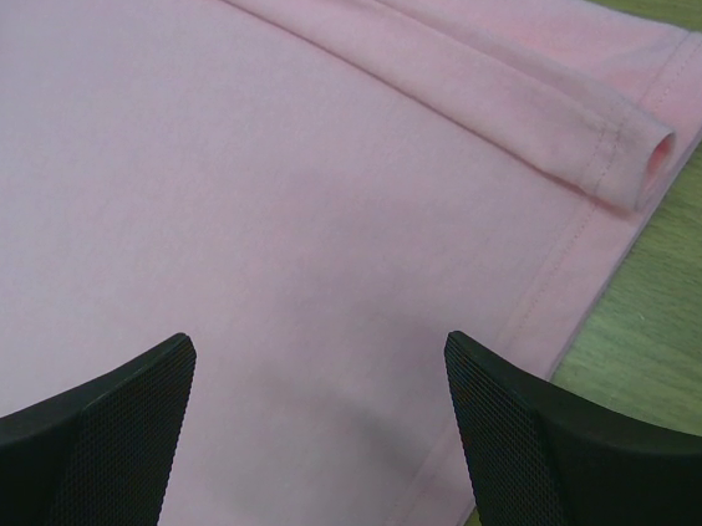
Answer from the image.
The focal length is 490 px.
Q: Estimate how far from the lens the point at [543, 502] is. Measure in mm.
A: 81 millimetres
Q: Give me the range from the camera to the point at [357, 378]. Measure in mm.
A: 211 millimetres
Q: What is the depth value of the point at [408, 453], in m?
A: 0.201 metres
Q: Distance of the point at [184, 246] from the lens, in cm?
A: 24.3 centimetres
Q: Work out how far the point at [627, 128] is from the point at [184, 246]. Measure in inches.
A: 7.7 inches
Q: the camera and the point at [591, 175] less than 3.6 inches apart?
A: No
